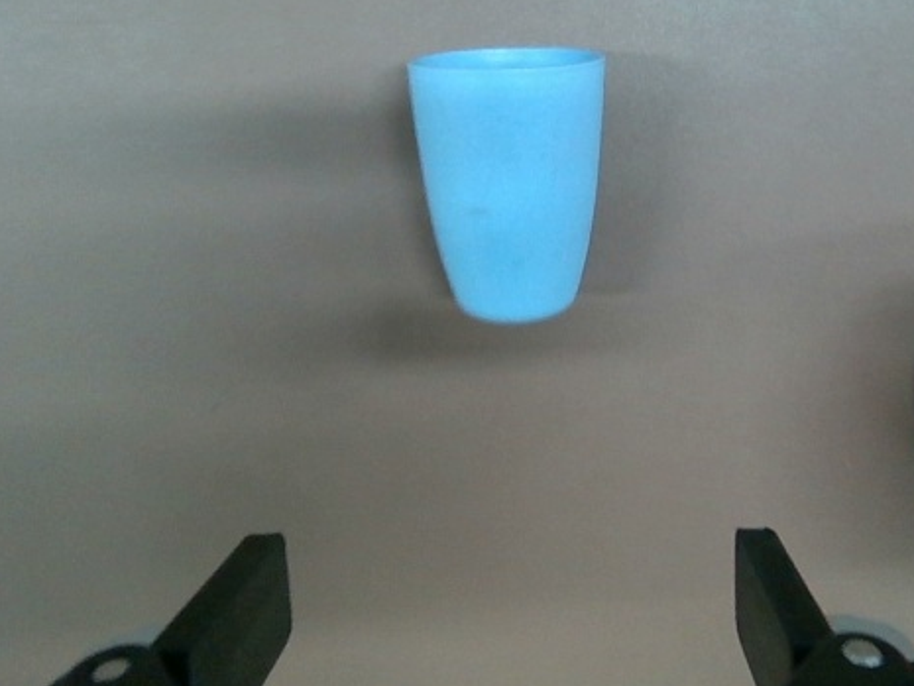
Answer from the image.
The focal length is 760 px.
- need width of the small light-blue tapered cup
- Around 66 millimetres across.
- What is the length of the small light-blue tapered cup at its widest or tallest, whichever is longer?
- It measures roughly 116 millimetres.
